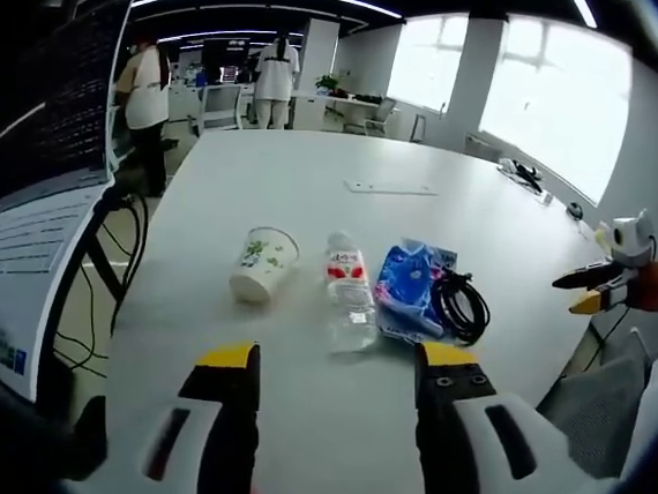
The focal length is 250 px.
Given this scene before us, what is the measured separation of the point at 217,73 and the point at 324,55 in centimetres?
328.0

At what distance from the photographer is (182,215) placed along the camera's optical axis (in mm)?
403

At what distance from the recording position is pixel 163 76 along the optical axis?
113.8cm

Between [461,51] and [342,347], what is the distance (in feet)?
12.798

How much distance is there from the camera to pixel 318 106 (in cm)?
288.3

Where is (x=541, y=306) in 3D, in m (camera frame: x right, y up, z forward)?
(0.428, -0.126, 0.341)

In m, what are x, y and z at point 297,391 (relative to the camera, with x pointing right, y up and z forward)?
(-0.033, -0.146, 0.213)

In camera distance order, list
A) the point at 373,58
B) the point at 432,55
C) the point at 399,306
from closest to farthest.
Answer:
the point at 399,306, the point at 432,55, the point at 373,58

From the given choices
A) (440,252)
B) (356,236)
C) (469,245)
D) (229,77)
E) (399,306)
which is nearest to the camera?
(399,306)

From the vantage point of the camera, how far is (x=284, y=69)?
2.103 m

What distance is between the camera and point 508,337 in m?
0.284

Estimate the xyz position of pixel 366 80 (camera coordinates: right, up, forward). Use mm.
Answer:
(797, 3668, 4414)

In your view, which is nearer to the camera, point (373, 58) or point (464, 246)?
point (464, 246)

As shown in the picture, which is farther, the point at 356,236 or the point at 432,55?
the point at 432,55

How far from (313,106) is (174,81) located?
2445mm

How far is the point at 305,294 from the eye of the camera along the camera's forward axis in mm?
314

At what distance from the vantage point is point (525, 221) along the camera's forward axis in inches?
26.30

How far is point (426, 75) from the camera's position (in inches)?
115.70

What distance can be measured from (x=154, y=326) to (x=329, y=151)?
74.0 centimetres

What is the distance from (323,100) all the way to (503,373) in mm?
3420

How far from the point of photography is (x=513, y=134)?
1.938 meters

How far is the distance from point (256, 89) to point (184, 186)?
2.396 metres

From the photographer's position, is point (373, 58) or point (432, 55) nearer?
point (432, 55)
